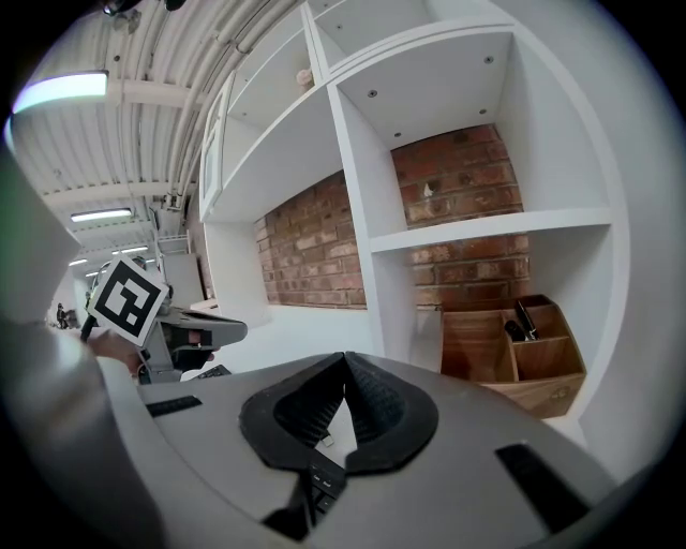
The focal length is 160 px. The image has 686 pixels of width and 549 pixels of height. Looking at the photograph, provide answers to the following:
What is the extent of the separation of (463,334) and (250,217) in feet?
2.772

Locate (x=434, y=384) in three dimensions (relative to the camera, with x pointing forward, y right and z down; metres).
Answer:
(0.061, 0.042, 0.052)

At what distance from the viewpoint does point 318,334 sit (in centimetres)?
53.1

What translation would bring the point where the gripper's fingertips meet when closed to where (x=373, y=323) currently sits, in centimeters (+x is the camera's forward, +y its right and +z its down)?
(7.8, 4.1, 0.6)

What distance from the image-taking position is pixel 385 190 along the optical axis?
0.243 metres

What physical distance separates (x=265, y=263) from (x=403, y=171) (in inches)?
31.83

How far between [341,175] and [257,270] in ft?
1.924

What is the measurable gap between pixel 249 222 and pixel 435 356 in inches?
35.27

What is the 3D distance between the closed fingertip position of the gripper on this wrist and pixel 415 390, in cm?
6.2

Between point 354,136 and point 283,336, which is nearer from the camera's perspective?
point 354,136

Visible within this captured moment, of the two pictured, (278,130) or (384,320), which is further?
(278,130)

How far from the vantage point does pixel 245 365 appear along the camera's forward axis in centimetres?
36.9

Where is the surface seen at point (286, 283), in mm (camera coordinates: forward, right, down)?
(784, -288, 52)

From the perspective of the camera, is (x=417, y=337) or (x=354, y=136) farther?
(x=417, y=337)

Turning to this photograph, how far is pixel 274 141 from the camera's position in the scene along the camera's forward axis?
0.863 ft

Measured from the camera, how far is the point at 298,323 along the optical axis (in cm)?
63.7

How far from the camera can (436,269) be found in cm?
40.6

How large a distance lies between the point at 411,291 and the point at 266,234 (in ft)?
2.579

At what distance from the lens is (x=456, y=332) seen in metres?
0.227

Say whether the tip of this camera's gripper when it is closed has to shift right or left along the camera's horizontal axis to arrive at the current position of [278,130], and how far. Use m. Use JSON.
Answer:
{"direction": "left", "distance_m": 0.119}

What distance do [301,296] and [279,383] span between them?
0.694 meters

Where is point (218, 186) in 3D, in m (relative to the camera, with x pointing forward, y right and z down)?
(0.375, -0.374, -0.259)

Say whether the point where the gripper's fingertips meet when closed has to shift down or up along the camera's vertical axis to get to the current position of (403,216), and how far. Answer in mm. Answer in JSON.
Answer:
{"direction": "up", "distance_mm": 180}

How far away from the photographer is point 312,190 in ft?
1.938

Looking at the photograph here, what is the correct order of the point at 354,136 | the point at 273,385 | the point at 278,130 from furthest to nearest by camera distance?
the point at 278,130
the point at 354,136
the point at 273,385

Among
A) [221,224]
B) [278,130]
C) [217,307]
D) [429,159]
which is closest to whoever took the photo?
[278,130]

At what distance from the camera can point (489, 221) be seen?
105 mm
